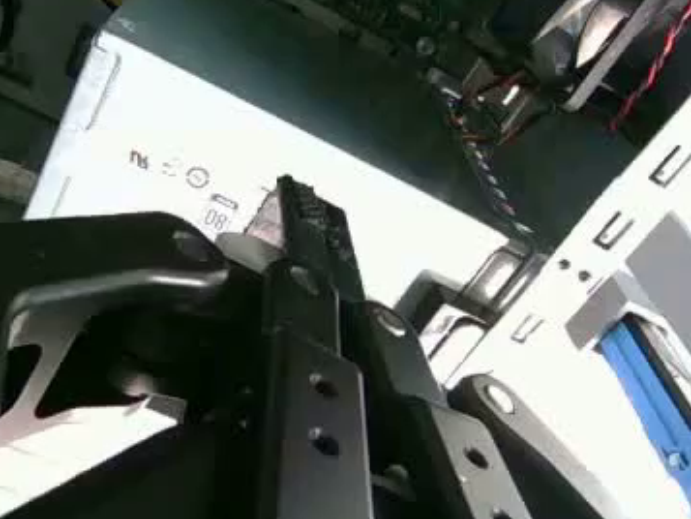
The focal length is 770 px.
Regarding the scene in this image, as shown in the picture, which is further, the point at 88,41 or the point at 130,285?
the point at 88,41

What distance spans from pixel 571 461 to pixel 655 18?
0.135 meters

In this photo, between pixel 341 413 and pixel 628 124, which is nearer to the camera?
pixel 341 413

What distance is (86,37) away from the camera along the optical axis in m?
0.338

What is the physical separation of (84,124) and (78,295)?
127mm

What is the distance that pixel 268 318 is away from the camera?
107mm

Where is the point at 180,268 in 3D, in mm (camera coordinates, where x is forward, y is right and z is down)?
(105, -23, 1)

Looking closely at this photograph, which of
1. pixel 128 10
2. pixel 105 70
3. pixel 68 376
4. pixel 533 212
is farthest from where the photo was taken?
pixel 533 212

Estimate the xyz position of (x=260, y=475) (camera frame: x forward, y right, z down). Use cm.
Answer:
(7.4, -0.8, 2.1)

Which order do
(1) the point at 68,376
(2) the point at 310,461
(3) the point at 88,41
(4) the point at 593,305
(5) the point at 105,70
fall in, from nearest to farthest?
(2) the point at 310,461 < (1) the point at 68,376 < (5) the point at 105,70 < (3) the point at 88,41 < (4) the point at 593,305

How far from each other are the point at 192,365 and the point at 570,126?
0.589 feet

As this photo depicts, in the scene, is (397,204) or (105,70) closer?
(105,70)

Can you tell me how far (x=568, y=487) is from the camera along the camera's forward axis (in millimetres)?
104

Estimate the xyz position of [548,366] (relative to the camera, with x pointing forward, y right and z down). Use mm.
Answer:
(455, 115, 62)

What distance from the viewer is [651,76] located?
20.5 cm

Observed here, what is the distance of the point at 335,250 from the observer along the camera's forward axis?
0.143 meters

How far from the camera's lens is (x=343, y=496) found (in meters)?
0.075

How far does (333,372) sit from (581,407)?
0.411 meters

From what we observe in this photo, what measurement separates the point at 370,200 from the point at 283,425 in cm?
14.7

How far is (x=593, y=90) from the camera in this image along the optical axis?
0.689 feet

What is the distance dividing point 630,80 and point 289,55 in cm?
11.6

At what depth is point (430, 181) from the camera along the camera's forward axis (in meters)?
0.237

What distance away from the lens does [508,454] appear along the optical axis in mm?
109
